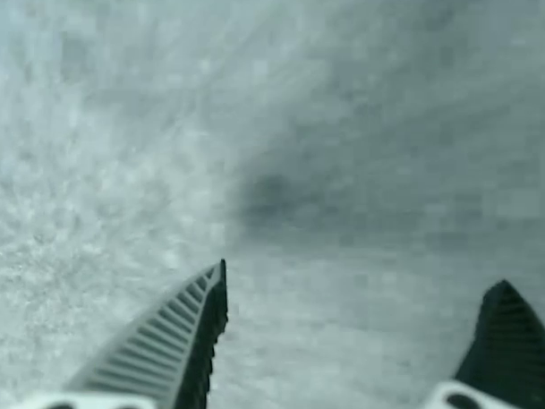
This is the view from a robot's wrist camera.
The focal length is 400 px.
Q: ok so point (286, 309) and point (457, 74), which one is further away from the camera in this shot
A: point (286, 309)
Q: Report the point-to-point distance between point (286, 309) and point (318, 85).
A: 2.9 inches
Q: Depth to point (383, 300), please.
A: 5.4 inches
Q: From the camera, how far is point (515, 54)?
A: 4.4 inches
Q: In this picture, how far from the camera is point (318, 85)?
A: 4.6 inches
